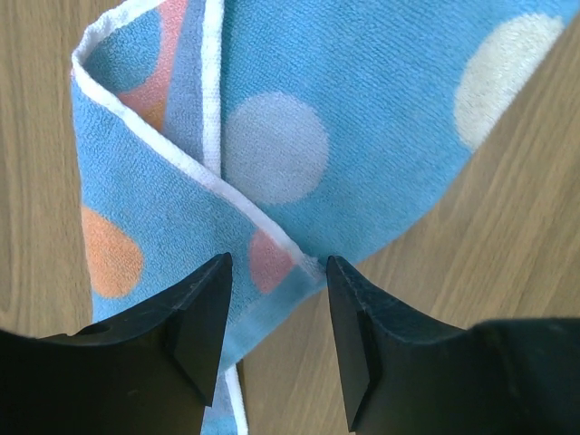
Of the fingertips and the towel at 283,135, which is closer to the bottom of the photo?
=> the fingertips
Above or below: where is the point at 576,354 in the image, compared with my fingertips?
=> below
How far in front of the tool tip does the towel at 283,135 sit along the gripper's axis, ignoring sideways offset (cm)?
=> 3.7 cm
